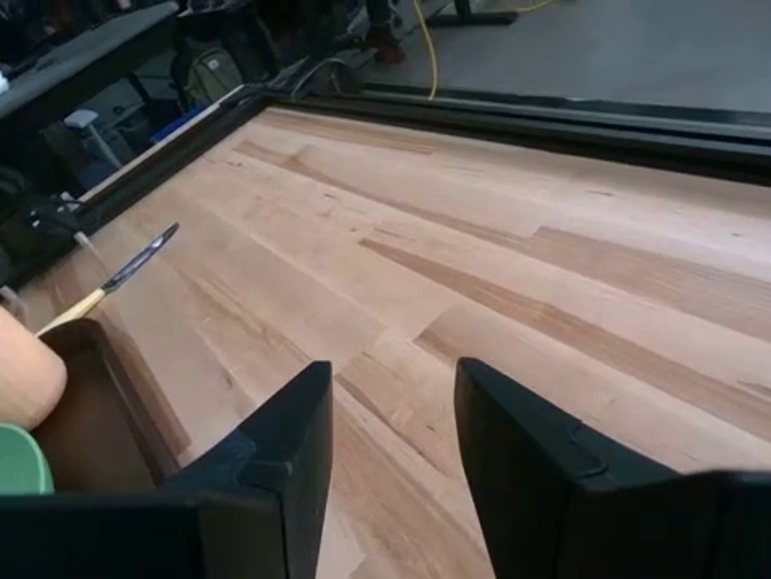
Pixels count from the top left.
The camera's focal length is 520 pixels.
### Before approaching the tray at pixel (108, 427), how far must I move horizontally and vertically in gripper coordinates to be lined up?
left by 17.4 centimeters, down by 16.2 centimeters

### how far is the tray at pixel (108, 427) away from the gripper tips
31.8 centimeters

